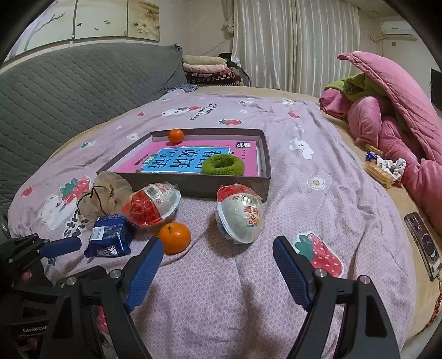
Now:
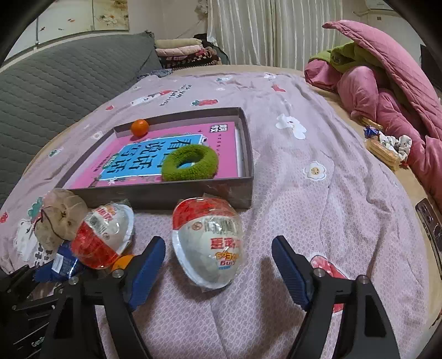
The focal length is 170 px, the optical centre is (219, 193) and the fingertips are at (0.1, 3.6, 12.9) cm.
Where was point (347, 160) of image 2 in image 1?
[344, 176]
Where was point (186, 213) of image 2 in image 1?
[227, 192]
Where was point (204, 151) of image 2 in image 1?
[233, 159]
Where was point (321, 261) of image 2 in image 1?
[315, 239]
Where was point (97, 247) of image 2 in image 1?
[149, 207]
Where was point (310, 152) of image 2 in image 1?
[314, 169]
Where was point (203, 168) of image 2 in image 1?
[235, 169]
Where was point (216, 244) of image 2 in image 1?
[247, 209]
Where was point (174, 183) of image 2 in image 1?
[214, 176]
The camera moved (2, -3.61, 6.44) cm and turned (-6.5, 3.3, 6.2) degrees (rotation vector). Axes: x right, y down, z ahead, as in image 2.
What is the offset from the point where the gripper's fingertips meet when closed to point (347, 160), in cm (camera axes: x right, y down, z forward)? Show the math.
Match in image 1: (344, 176)
Lens distortion: noticeable, but triangulation still works here
Corrected for the turn = (344, 176) rotated by (6.5, -3.3, -6.2) degrees = (329, 145)
Shift in x = 329 - 347 = -18 px
Pixels from centre = 329 - 219 = 110 px
Depth = (focal length × move right - pixels from centre × move ahead) / shift = (170 × 2 - 110 × 6.44) / (-18) = (340 - 708.4) / (-18) = -368.4 / (-18) = 20.5 cm
Right of the camera ≈ 19.9 cm
Down from the camera ≈ -5.2 cm
Offset = (right, down, depth) - fingertips = (19.9, -5.2, 20.5) - (0.1, 3.6, 12.9) = (19.8, -8.8, 7.6) cm
Between the fingers? no
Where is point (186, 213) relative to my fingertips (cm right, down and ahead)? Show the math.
Match in image 1: (227, 192)
Lens distortion: small
Corrected for the turn = (227, 192) rotated by (6.5, -3.3, -6.2) degrees = (216, 172)
Shift in y = 172 - 213 = -41 px
Pixels from centre = 172 - 193 = -21 px
Depth = (focal length × move down - pixels from centre × move ahead) / shift = (170 × (-3.61) - (-21) × 6.44) / (-41) = (-613.7 - (-135.24)) / (-41) = -478.46 / (-41) = 11.7 cm
Right of the camera = (x - centre x) × depth / focal length = (186 - 219) × 11.7 / 170 = -2.3 cm
Down from the camera = (y - centre y) × depth / focal length = (213 - 193) × 11.7 / 170 = 1.4 cm
Offset = (right, down, depth) - fingertips = (-2.3, 1.4, 11.7) - (0.1, 3.6, 12.9) = (-2.4, -2.2, -1.2) cm
Between the fingers? no
